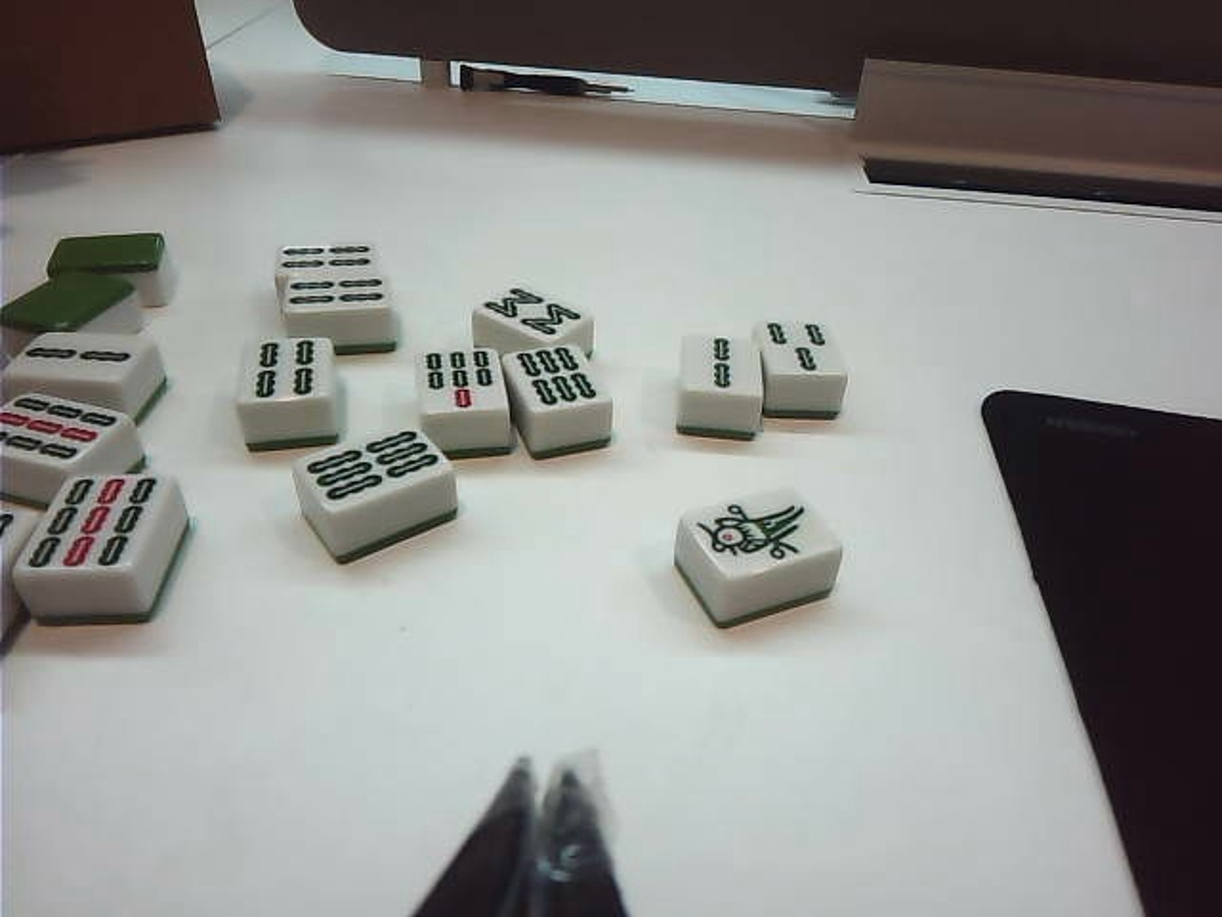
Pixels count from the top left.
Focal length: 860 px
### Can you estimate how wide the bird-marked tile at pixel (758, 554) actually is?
5.0cm.

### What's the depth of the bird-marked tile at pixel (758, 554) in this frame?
26.3cm.

